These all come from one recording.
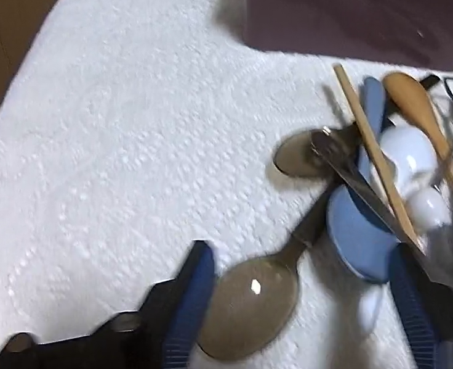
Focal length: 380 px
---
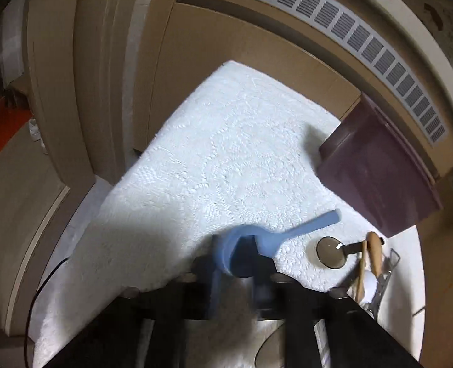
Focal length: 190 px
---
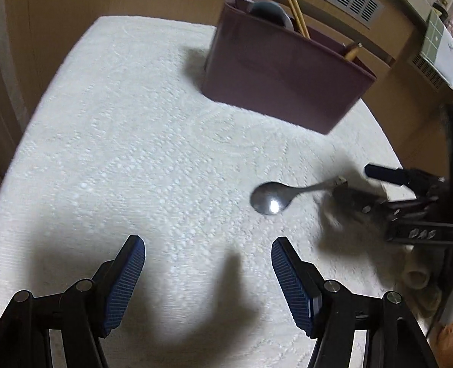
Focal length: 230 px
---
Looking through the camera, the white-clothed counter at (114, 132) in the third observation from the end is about 20.4 cm away.
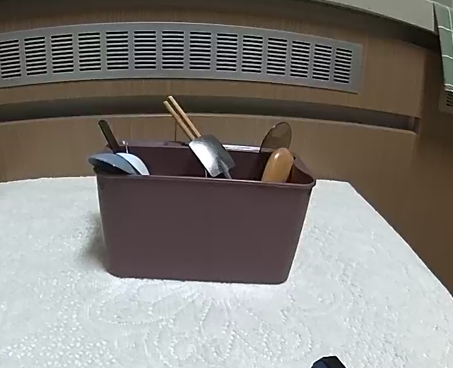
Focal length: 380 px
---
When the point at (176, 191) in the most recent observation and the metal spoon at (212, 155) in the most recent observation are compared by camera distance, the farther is the metal spoon at (212, 155) in the most recent observation.
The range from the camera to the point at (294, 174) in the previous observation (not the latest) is 21.9 cm.
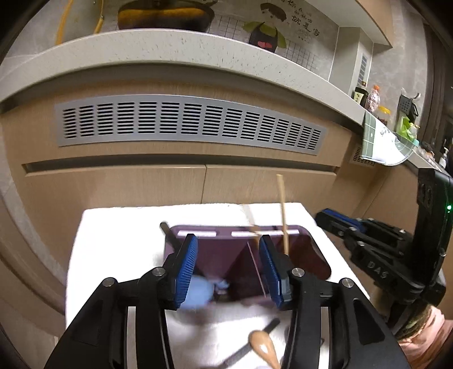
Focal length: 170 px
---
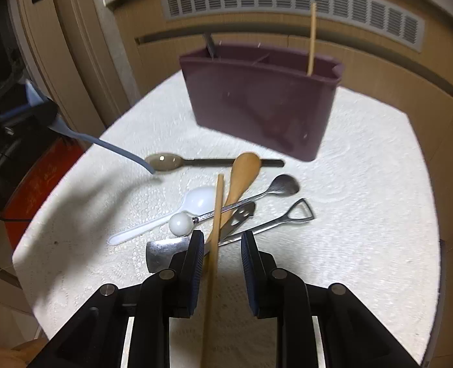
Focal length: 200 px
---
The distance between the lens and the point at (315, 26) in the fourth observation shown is 53.5 cm.
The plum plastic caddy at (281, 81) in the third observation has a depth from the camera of 21.5 cm.
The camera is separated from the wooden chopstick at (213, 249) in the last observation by 16.3 cm.
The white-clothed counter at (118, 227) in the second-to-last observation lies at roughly 27.8 cm from the camera.
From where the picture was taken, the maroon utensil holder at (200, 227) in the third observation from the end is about 32.3 cm away.
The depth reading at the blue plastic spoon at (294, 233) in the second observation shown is 15.6 cm.
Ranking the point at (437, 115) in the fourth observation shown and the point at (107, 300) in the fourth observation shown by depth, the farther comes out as the point at (437, 115) in the fourth observation shown.
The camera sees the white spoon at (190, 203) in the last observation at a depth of 19.8 cm.
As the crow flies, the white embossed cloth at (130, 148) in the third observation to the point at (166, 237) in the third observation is 7.9 cm.
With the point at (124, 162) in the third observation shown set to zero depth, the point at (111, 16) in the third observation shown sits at 13.2 cm.
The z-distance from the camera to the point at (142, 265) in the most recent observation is 16.0 cm.
